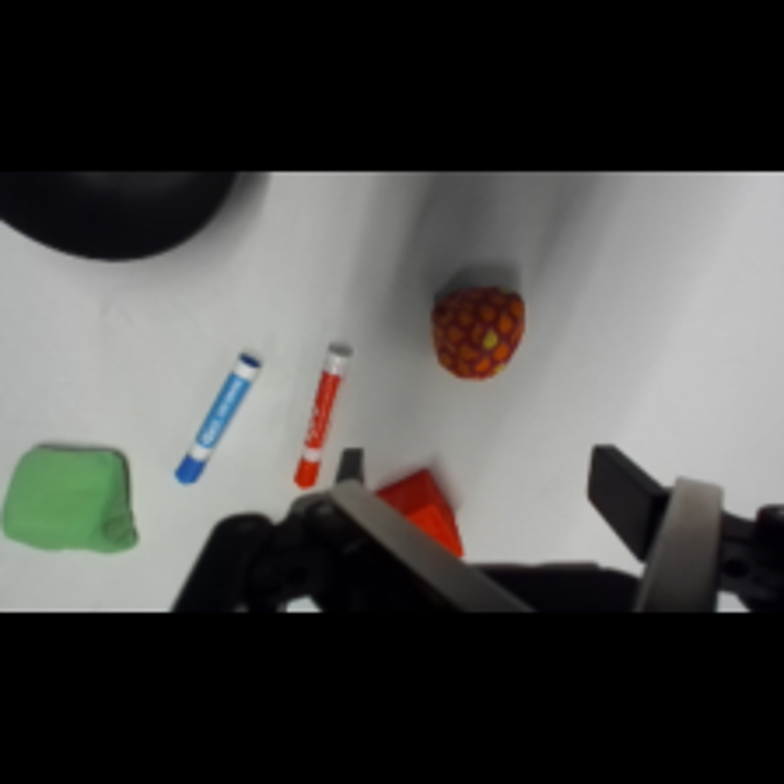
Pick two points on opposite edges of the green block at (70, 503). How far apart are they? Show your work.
Physical span ~ 8.0 cm
Edges: (70, 446), (70, 547)
Apparent span = 547 - 446 = 101 px
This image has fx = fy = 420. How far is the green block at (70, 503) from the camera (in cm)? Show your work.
Depth = focal length * physical span / apparent span = 420 * 8.0 / 101 = 33.3 cm
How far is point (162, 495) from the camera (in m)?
0.365
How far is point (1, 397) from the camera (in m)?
0.331
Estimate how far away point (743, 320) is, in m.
0.325
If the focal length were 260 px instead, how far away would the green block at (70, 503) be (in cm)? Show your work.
Depth = focal length * physical span / apparent span = 260 * 8.0 / 101 = 20.6 cm
